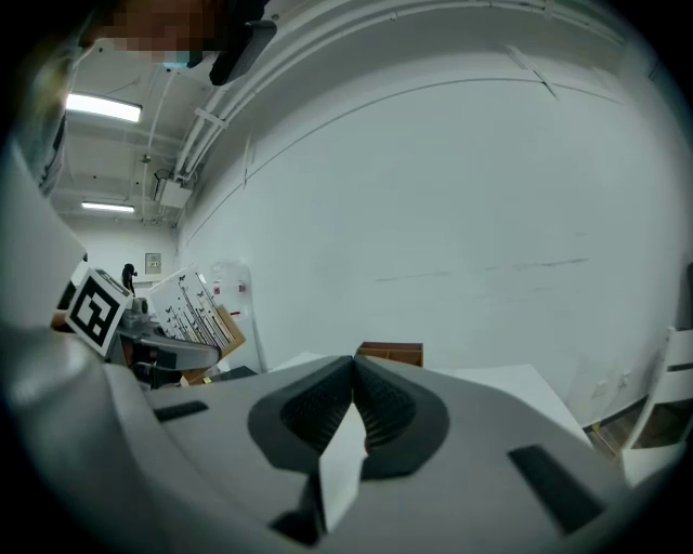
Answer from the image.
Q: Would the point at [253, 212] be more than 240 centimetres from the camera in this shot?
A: No
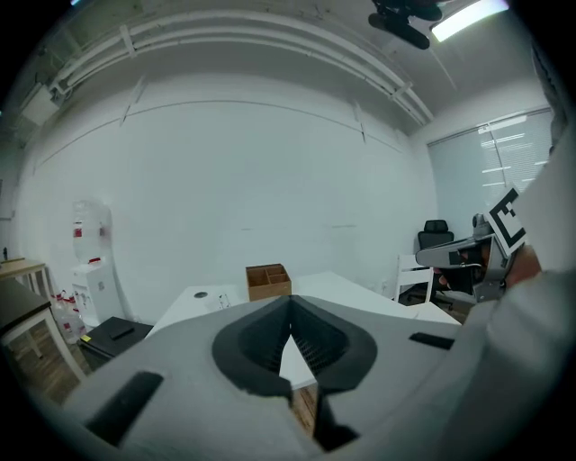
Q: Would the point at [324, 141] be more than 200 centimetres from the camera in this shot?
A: No
